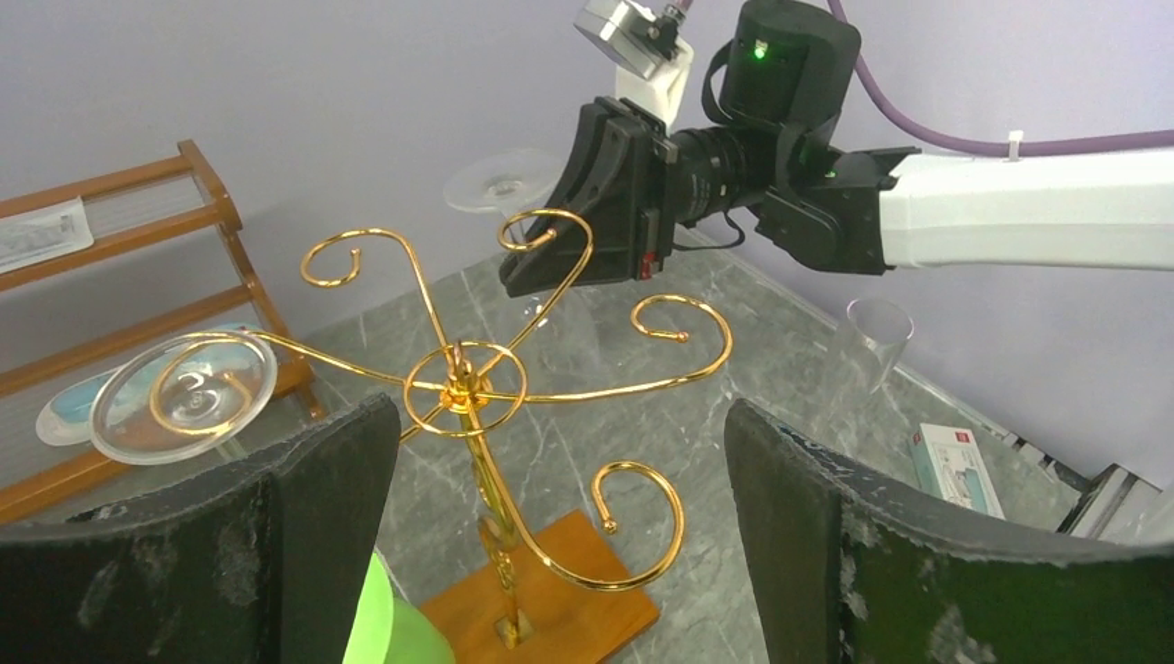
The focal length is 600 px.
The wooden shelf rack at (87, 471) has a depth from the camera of 0.422 meters.
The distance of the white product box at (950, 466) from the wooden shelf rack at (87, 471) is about 0.744 meters.
